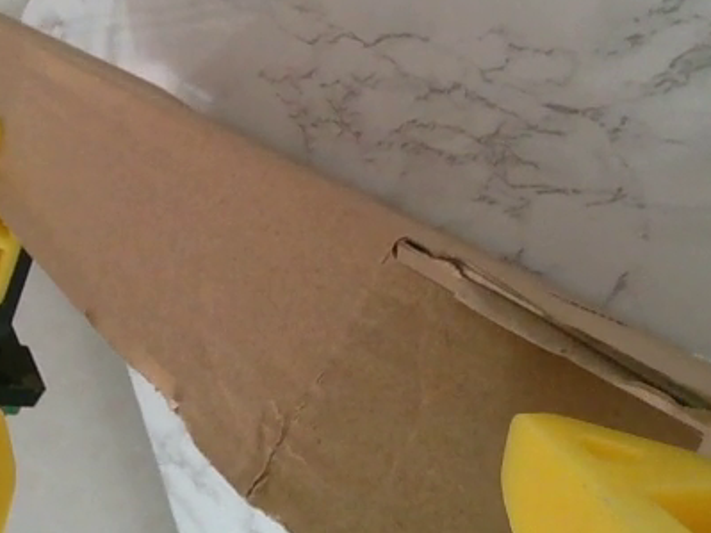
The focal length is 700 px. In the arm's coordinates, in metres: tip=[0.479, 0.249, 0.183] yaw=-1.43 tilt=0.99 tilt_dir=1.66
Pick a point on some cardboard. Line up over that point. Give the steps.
Cardboard: at (344, 355)
Spot straight below the gripper: (483, 339)
Gap right in the image ~ -0.020 m
Gap up in the image ~ -0.010 m
Image right, in the arm's axes = (cos(yaw), sin(yaw)) = (cos(-1.43), sin(-1.43)) = (0.140, -0.990)
Image up, in the arm's axes = (-sin(yaw), cos(yaw)) = (0.990, 0.140)
Move = gap right * image right + gap up * image up = -0.020 * (0.140, -0.990) + (-0.010) * (0.990, 0.140) = (-0.013, 0.018) m
Target = tip + move = (0.479, 0.249) + (-0.013, 0.018) = (0.466, 0.267) m
Distance to move = sqrt((-0.013)**2 + 0.018**2) = 0.022 m
Already lined up (within 0.02 m)? 0.022 >= 0.02, so no
